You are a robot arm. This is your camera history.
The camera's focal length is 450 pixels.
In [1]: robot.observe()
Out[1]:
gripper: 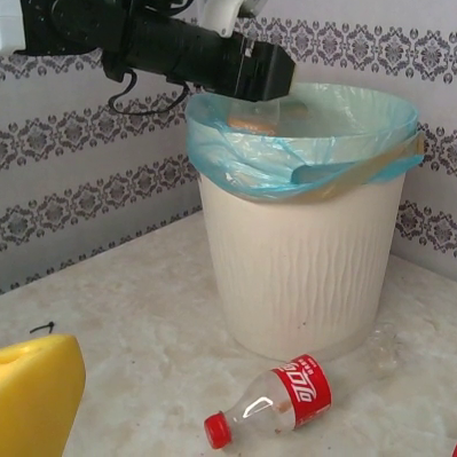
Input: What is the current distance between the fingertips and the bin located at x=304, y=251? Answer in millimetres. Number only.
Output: 384
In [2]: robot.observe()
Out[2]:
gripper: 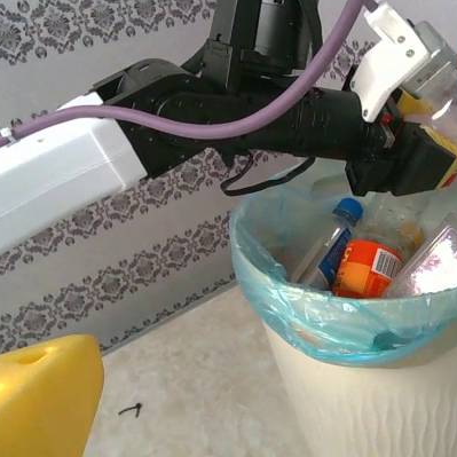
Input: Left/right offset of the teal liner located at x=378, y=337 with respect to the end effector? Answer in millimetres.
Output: 66 right
